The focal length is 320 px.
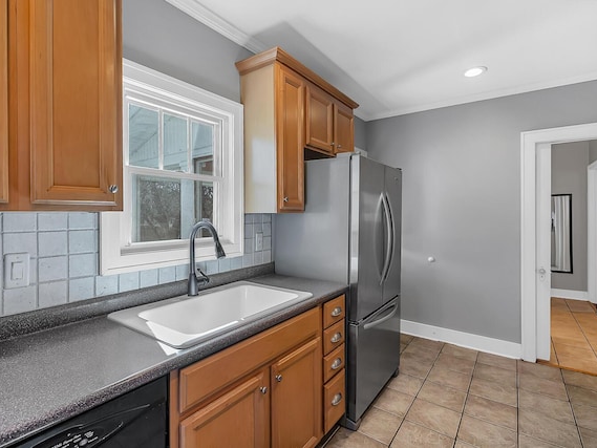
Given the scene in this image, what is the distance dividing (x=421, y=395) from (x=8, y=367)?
244cm

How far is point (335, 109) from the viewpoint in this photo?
2.55m

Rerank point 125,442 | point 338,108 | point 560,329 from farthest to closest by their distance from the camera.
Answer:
point 560,329 > point 338,108 > point 125,442

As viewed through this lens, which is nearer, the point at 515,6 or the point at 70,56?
the point at 70,56

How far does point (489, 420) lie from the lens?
6.93 feet

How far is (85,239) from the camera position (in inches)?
53.6

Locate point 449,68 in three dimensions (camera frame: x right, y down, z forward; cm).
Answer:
(120, -123, 257)

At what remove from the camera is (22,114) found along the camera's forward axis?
878mm

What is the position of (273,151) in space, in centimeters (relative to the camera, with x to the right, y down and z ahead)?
(-16, -45, 197)

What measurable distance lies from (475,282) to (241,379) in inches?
108

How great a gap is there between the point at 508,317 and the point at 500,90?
82.7 inches

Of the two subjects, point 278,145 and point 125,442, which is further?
point 278,145

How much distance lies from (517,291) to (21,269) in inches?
141

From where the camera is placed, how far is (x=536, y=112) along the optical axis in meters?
2.89

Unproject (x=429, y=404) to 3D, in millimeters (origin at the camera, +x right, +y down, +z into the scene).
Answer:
(919, 1269, 2269)

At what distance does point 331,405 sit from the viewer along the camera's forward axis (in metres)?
1.85

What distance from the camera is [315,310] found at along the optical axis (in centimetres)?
171

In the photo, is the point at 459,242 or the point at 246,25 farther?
the point at 459,242

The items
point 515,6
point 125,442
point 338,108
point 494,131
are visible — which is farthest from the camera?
point 494,131

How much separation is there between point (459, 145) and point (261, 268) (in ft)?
7.76

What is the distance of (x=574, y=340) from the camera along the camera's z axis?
340 cm

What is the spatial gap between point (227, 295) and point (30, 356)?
38.7 inches

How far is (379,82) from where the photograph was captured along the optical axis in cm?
282
